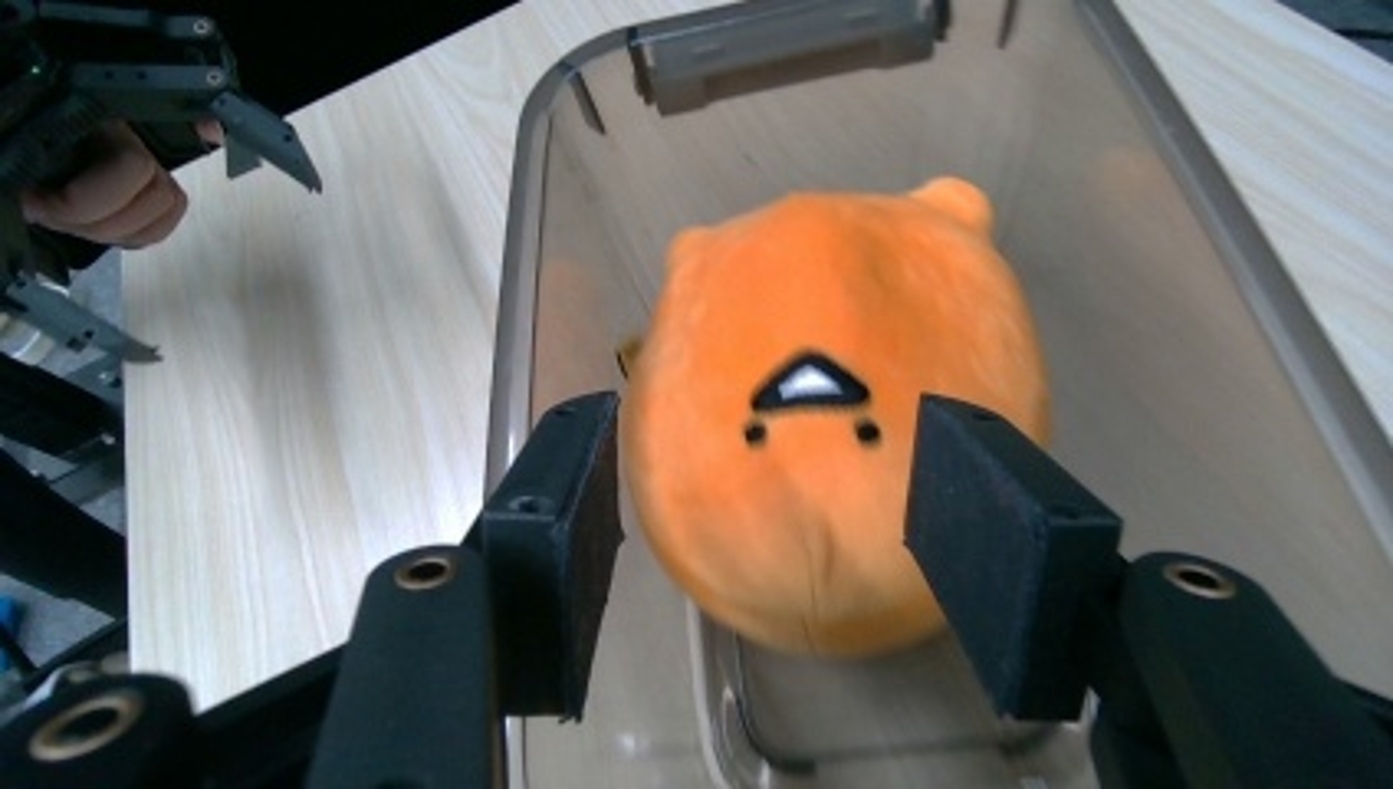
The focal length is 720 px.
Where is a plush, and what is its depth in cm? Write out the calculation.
Position in the image: (839, 307)
Endpoints: (808, 196), (859, 654)
Span in pixels = √((859 − 808)² + (654 − 196)²) = 461 px
Physical span ≈ 12.7 cm
Depth = focal length × physical span / span in pixels = 720 × 12.7 / 461 = 19.8 cm
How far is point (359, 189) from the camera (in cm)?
41.5
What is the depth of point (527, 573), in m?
0.07
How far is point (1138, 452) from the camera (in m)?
0.25
